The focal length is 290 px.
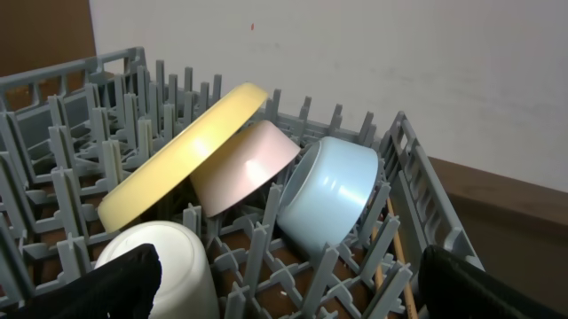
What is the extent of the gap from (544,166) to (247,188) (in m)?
0.632

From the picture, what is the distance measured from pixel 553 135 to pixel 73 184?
2.430 feet

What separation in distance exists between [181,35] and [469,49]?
543mm

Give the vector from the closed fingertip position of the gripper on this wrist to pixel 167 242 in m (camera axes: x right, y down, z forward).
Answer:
(-0.067, 0.014, 0.070)

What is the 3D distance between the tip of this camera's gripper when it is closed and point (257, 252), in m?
0.126

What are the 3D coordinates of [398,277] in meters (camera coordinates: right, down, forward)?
(0.079, 0.084, 0.204)

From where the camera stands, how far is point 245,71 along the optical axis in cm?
59.1

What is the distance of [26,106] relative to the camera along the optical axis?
1.147ft

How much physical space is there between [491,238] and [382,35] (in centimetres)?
37.3

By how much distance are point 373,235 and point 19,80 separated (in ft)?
1.441

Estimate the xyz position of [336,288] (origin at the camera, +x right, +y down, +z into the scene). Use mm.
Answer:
(45, 115, 258)

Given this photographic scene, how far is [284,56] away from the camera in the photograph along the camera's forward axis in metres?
0.564

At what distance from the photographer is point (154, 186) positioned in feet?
0.602

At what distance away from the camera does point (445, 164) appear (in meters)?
0.581

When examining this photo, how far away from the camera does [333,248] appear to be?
0.203 meters

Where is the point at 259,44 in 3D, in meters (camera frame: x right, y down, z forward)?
(-0.052, -0.226, 0.563)

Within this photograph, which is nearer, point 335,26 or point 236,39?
point 335,26

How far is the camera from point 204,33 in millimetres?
574

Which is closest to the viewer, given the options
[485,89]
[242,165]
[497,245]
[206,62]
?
[242,165]

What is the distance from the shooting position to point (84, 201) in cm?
31.1

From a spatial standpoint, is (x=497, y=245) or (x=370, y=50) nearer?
(x=497, y=245)

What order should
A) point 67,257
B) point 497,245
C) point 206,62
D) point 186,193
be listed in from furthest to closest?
1. point 206,62
2. point 497,245
3. point 186,193
4. point 67,257

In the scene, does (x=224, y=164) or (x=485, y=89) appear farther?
(x=485, y=89)

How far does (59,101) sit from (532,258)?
0.618m

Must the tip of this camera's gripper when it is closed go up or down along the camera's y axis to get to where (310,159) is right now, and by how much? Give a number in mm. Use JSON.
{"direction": "up", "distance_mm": 34}

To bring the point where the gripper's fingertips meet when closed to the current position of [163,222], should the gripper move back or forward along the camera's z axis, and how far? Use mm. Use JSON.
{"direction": "forward", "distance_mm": 81}

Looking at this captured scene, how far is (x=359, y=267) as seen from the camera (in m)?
0.304
